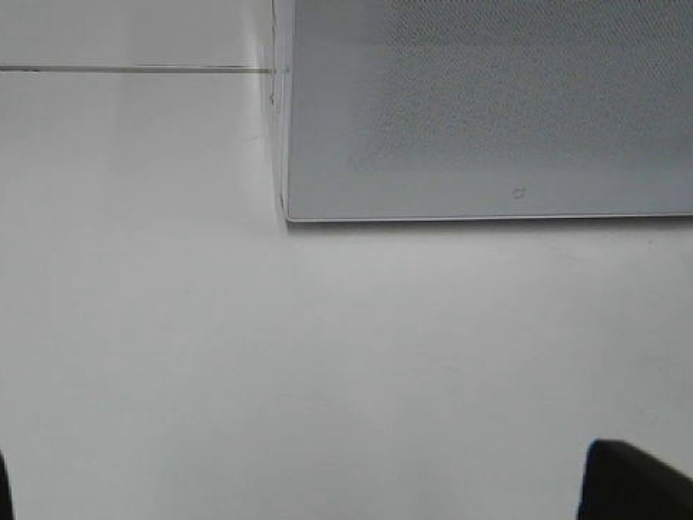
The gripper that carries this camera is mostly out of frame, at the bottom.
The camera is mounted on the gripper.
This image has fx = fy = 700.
To center the gripper on the microwave at 520,113, go left or right?
Right.
How much further along its pointing direction must the tool tip go to reach the level of the microwave at 520,113? I need it in m.
0.385m.
Need the vertical delta between the gripper's pointing axis and the microwave at 520,113 in end-effector coordinates. I need it in m.
0.028m up.
